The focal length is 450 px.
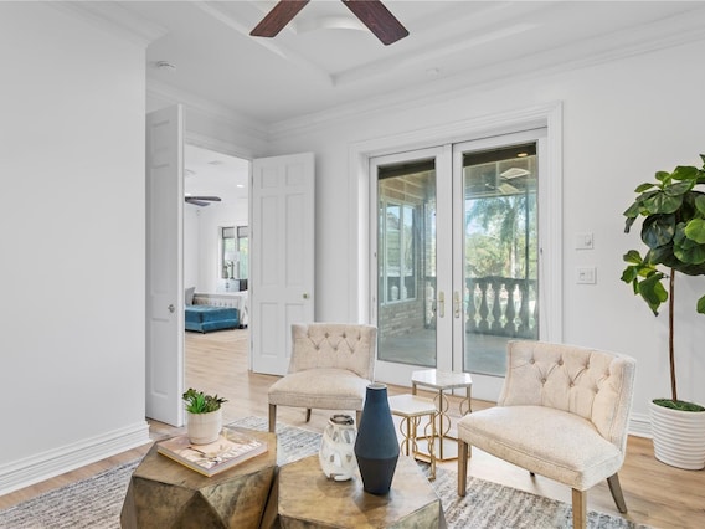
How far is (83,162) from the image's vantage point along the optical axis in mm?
2643

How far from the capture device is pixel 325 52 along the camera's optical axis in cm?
351

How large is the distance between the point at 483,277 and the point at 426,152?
49.5 inches

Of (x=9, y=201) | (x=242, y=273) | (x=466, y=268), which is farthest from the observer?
(x=242, y=273)

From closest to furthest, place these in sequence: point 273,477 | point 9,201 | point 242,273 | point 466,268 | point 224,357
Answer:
point 273,477
point 9,201
point 466,268
point 224,357
point 242,273

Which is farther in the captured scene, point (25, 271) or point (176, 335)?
point (176, 335)

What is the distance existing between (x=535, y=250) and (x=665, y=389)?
1.29 m

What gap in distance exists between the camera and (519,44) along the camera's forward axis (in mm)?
3195

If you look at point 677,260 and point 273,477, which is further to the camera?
point 677,260

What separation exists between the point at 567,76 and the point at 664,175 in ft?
3.69

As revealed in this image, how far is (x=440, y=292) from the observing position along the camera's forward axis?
401cm

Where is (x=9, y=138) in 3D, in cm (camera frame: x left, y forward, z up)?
(177, 232, 65)

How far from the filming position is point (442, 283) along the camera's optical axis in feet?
13.1

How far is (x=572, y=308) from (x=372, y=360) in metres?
1.53

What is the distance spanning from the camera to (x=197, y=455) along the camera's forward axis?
1.70 m

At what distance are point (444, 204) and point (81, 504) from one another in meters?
3.27

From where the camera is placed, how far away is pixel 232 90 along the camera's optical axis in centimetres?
401

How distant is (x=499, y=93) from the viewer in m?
3.56

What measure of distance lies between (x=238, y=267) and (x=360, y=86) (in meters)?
6.84

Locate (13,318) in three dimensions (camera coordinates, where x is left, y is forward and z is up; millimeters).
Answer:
(1760, 2328, -281)

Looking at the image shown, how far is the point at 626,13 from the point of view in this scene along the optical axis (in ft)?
9.28

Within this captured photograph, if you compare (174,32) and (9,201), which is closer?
(9,201)

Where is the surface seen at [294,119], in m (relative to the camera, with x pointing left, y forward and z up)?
(0.61, 4.73, 1.53)
